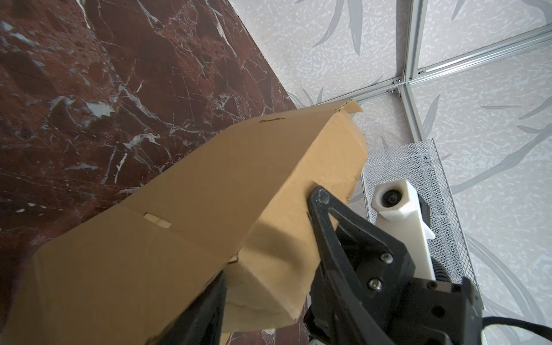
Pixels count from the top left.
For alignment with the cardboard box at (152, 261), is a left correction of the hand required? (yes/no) yes
